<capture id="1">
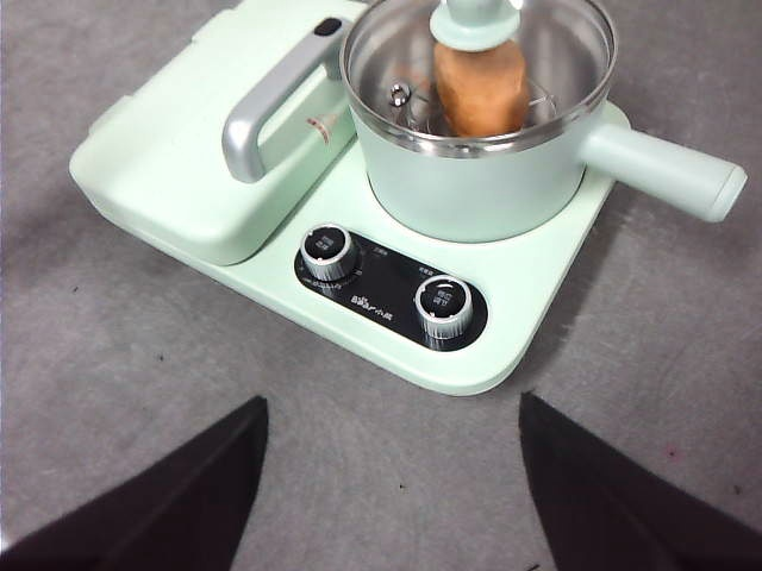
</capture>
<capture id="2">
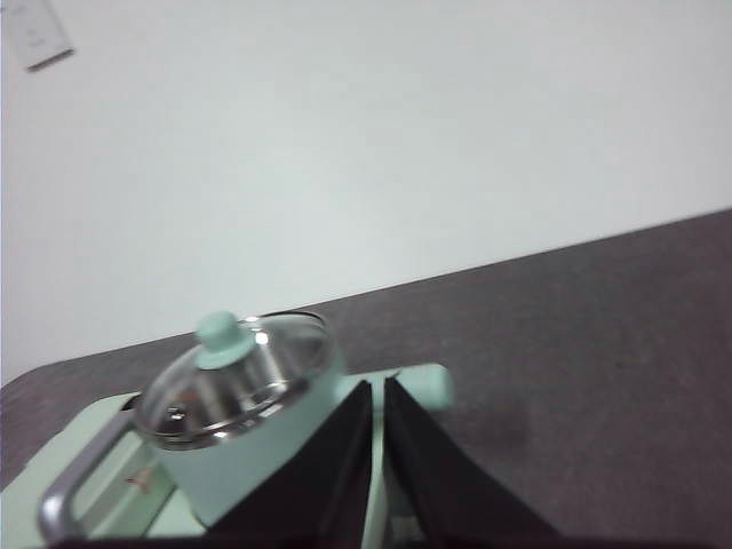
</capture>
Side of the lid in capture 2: left.
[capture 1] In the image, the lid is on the right.
